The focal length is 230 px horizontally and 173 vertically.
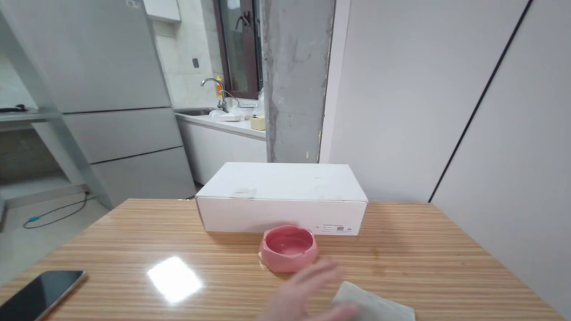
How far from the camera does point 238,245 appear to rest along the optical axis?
47.1 centimetres

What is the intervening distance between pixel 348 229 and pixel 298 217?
117mm

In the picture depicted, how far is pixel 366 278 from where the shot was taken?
14.43 inches

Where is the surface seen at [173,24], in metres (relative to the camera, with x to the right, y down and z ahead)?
(-0.940, -1.509, 2.116)

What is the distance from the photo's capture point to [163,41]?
2299 mm

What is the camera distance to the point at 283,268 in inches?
14.66

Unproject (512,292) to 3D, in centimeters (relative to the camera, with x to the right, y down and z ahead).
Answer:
(37.5, 28.9, 33.4)

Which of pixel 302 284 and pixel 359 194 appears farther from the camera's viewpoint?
pixel 359 194

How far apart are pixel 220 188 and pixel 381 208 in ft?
1.372

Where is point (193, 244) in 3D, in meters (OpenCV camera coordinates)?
(-0.196, 0.242, 0.472)

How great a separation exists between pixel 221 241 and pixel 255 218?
0.341 feet

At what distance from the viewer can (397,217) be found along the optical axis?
55.0cm

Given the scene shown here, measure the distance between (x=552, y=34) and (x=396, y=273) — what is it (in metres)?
0.624

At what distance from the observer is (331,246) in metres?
0.447

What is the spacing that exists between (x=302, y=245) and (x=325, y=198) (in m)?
0.137

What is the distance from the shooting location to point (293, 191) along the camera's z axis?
1.555ft

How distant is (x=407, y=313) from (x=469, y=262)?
213mm

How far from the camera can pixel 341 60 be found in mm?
676

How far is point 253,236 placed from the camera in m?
0.493

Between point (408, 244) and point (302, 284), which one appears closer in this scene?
point (302, 284)
